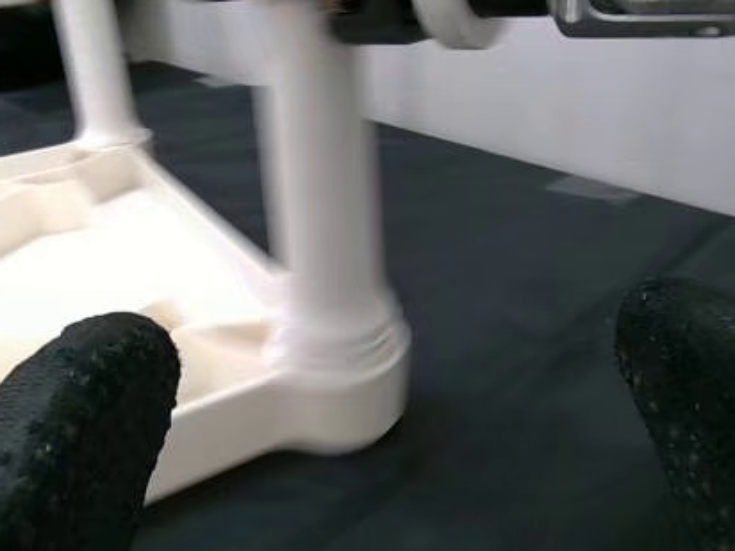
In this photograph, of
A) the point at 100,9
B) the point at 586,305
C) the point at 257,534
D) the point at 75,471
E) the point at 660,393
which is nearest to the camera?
the point at 75,471

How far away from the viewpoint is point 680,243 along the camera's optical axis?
44.1 centimetres

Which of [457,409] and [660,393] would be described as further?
[457,409]

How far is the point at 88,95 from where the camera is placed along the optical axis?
52.4 cm

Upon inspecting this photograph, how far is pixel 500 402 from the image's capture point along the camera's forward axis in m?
0.312

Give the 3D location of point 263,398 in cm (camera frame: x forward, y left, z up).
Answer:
(28.4, 4.1, -4.8)

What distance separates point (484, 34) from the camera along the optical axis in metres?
0.208

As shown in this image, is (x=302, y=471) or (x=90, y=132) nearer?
(x=302, y=471)

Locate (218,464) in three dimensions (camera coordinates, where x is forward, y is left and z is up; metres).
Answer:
(0.275, 0.057, -0.072)

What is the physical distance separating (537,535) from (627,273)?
20.4cm

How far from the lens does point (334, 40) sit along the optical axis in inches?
9.12

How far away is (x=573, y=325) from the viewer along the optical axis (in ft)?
1.191

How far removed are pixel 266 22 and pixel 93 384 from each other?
184 millimetres

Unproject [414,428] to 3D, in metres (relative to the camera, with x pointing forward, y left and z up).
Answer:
(0.299, -0.020, -0.063)

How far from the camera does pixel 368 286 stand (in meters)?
0.284

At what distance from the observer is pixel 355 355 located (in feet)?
0.928

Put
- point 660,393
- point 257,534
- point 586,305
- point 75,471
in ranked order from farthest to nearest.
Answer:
point 586,305
point 257,534
point 660,393
point 75,471

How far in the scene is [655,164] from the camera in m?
0.501

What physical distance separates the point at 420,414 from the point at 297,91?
0.474ft

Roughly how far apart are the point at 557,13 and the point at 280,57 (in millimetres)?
94

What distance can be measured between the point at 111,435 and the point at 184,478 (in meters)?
0.206
